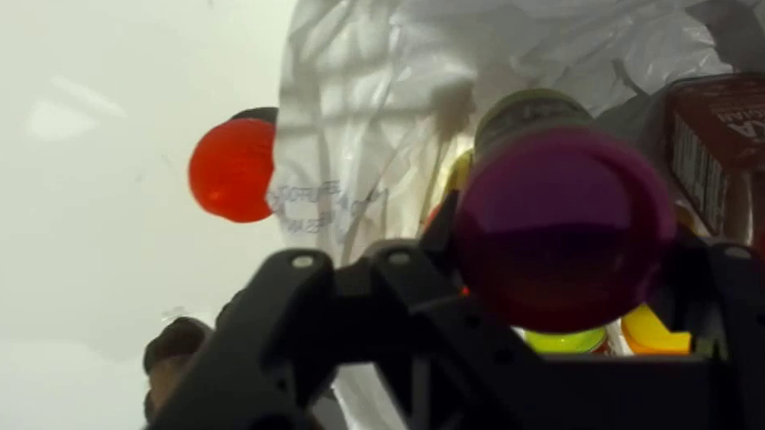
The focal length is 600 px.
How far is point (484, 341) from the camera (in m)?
0.091
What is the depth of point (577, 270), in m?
0.141
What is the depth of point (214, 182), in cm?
23.9
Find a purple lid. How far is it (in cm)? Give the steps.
Position in the image: (563, 225)
Endpoints: (468, 176), (656, 267)
Span in the image = sqrt((656 - 468)^2 + (267 - 176)^2) = 209 px
True span ≈ 4.9 cm
Distance = focal length * true span / span in the image = 600 * 4.9 / 209 = 14.1 cm
